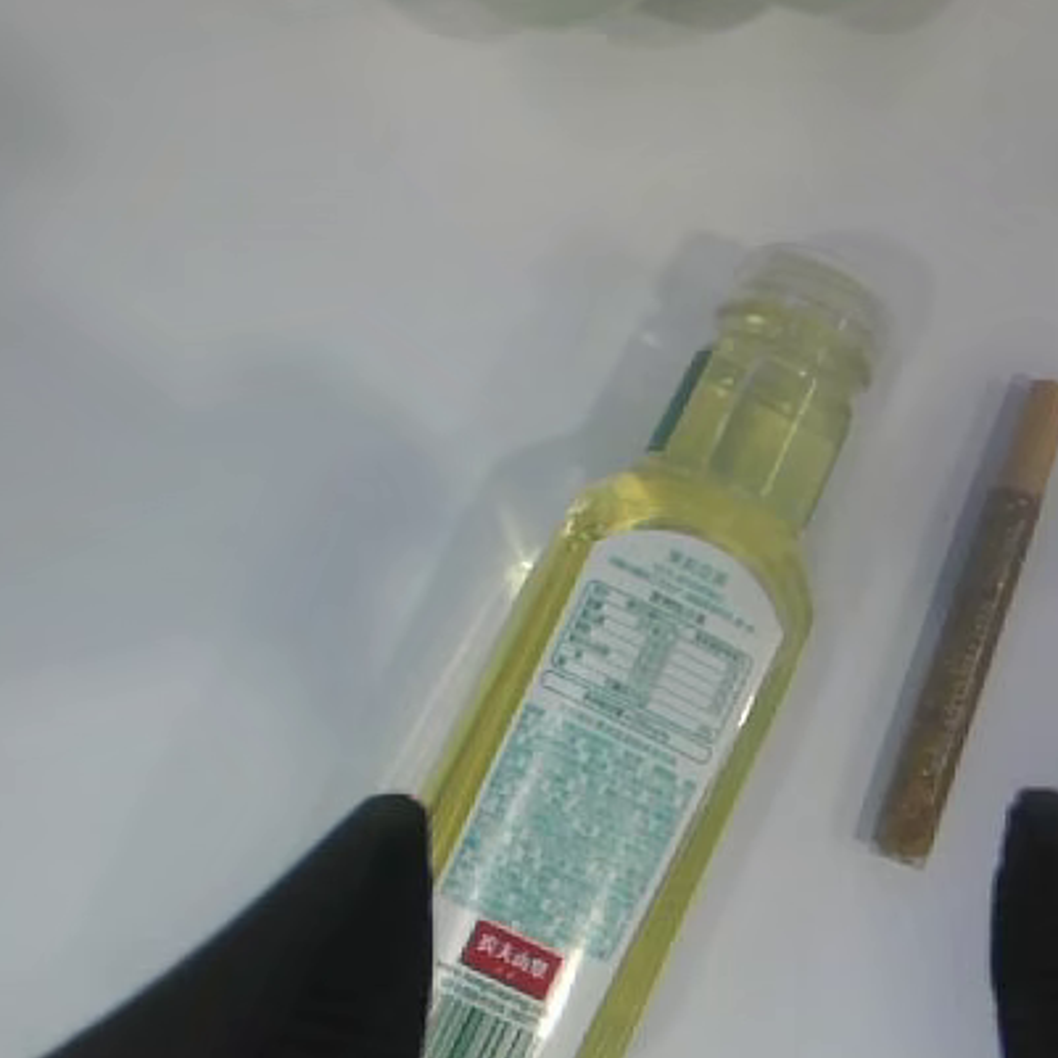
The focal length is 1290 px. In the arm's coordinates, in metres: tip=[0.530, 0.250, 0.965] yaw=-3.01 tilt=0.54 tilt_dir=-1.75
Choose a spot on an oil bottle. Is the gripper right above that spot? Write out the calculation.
Oil bottle: at (642, 795)
Where the gripper would land: (580, 799)
Offset right in the image ≈ 0.012 m
Offset up in the image ≈ 0.000 m
Image right, in the arm's axes = (cos(yaw), sin(yaw)) = (cos(-3.01), sin(-3.01)) = (-0.991, -0.131)
Image up, in the arm's axes = (-sin(yaw), cos(yaw)) = (0.131, -0.991)
Move = offset right * image right + offset up * image up = 0.012 * (-0.991, -0.131) + 0.000 * (0.131, -0.991) = (-0.012, -0.002) m
Goal = tip + move = (0.530, 0.250) + (-0.012, -0.002) = (0.518, 0.248) m
Distance to move = sqrt((-0.012)^2 + (-0.002)^2) = 0.012 m
Lined up (within 0.02 m)? 0.012 < 0.02, so yes
